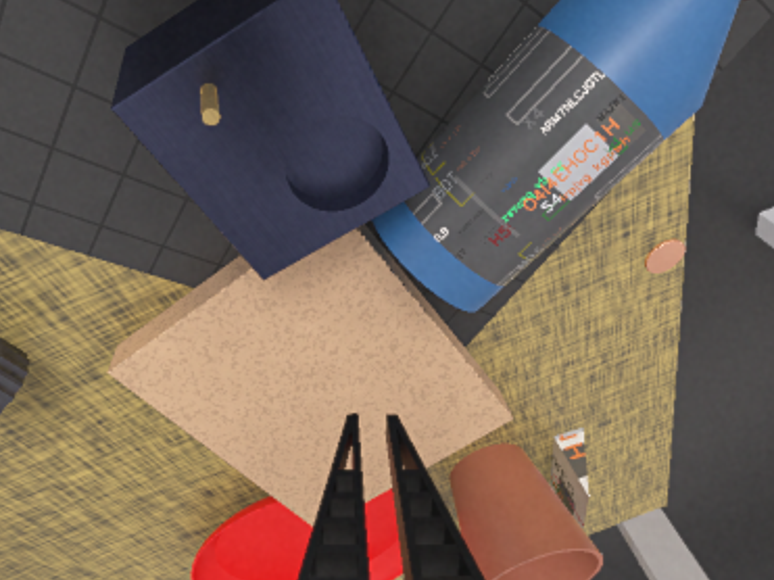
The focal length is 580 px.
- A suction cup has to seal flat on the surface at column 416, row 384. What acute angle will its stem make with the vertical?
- 10°
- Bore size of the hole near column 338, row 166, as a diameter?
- 32 mm
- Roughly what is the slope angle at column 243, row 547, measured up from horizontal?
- 0°
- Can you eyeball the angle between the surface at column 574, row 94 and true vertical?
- 44°
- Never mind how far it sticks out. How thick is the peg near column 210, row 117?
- 4 mm
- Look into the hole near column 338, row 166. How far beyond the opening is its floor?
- 8 mm
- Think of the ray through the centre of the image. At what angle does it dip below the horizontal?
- 46°
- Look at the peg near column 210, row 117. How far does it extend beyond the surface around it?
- 17 mm
